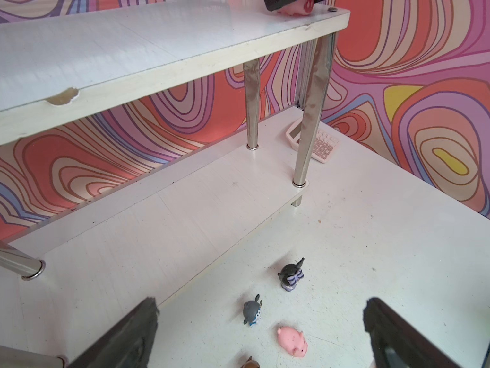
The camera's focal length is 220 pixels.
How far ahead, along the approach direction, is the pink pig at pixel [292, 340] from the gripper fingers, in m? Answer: Approx. 0.130 m.
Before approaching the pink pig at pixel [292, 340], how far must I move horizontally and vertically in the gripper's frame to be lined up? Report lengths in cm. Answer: The gripper should go 4.8 cm right and 24.8 cm down.
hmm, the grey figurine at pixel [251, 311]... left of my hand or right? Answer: My answer: left.
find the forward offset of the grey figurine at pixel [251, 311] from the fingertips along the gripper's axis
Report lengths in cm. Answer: Looks like 15.6 cm.
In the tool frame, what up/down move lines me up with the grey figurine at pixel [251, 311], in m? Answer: Shift 0.221 m down.
